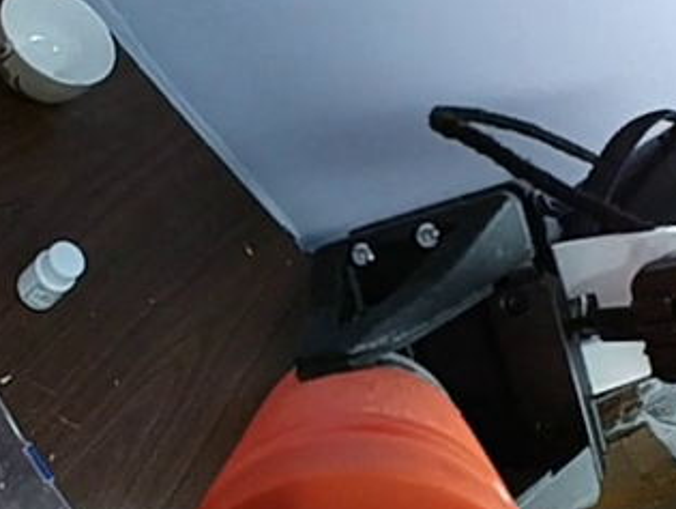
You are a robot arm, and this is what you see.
Is pixel (x=644, y=102) or pixel (x=359, y=364) the nearer one? Answer in a sentence. Answer: It's pixel (x=359, y=364).
how far pixel (x=644, y=102) from pixel (x=359, y=364)
Give it in inches. Tell me briefly. Answer: Roughly 23.6 inches in a straight line.
Depth estimate for pixel (x=189, y=282), please. Give it in inches. Tell me briefly. Answer: Maybe 25.7 inches.
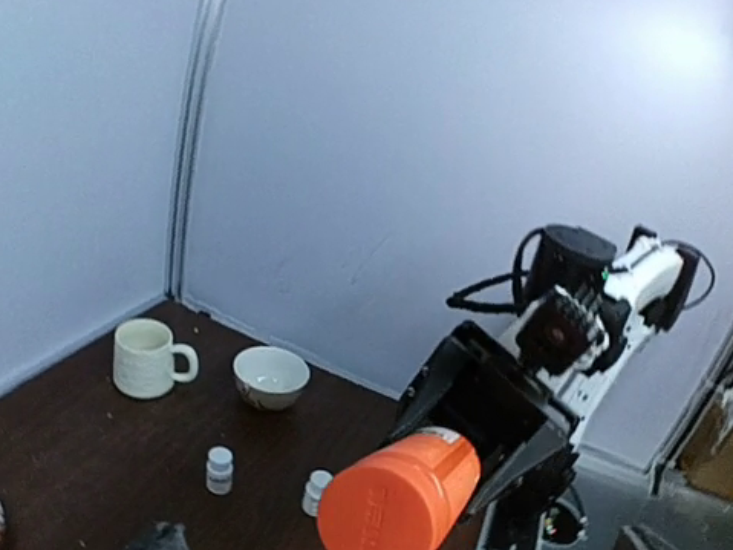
Is pixel (x=612, y=118) or pixel (x=427, y=325) the nearer one? Answer in a sentence. Answer: It's pixel (x=612, y=118).
how far pixel (x=349, y=85) from pixel (x=452, y=397)
Give it in inches. Tell me briefly. Answer: Roughly 24.6 inches in a straight line.
Depth estimate for pixel (x=721, y=282), please. Give it in inches. Tell me briefly. Answer: Maybe 26.4 inches.
